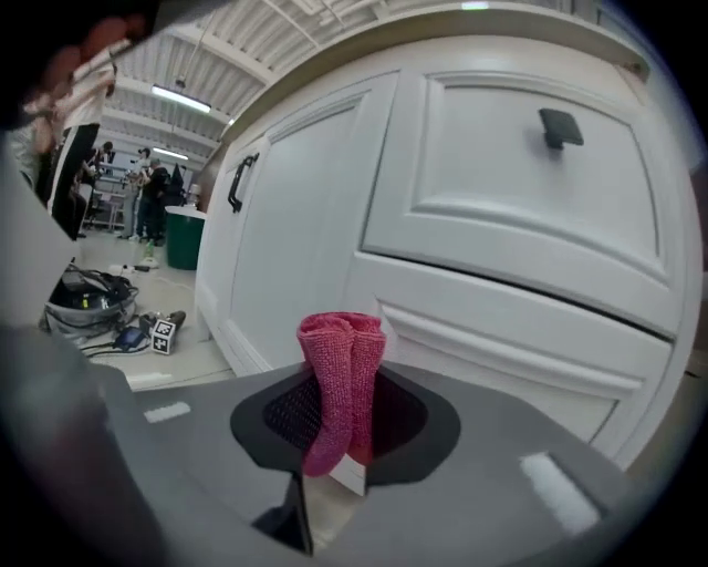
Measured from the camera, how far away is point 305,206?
17.9cm

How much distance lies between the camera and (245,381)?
0.063 m

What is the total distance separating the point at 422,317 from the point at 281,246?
0.179m

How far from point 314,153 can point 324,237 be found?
121mm

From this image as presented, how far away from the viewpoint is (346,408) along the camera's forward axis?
0.254ft

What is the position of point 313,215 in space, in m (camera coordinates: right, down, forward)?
(-0.043, -0.070, 0.171)

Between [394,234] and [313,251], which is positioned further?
[313,251]

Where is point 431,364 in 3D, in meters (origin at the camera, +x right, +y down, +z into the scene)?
(0.056, 0.060, 0.105)

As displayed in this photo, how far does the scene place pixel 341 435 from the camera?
7.5 centimetres

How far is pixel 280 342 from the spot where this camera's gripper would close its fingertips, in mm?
127

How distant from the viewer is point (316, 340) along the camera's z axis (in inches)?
3.14

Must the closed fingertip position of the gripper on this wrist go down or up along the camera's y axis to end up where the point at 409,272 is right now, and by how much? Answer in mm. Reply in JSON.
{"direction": "up", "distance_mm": 58}

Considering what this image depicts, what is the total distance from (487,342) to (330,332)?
9.5cm

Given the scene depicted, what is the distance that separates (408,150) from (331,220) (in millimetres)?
94

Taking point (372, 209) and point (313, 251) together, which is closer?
point (372, 209)

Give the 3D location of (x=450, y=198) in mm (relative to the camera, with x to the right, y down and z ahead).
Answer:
(69, -58, 102)

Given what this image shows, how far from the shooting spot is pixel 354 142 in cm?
14.4

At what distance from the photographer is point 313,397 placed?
3.17 inches

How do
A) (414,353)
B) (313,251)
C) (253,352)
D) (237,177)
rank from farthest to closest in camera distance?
(237,177) > (253,352) > (313,251) > (414,353)

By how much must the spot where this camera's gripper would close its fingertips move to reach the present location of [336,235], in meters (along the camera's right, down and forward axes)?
(-0.008, -0.094, 0.043)

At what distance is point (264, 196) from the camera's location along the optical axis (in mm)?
233

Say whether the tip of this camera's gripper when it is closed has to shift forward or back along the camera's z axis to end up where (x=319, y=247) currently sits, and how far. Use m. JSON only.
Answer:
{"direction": "forward", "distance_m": 0.055}

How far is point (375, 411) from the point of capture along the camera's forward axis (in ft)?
0.273

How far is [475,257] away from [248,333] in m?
0.310

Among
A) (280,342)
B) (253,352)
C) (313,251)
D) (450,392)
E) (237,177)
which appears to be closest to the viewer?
(450,392)

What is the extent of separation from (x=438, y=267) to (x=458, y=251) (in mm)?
17

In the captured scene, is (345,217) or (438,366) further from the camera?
(345,217)
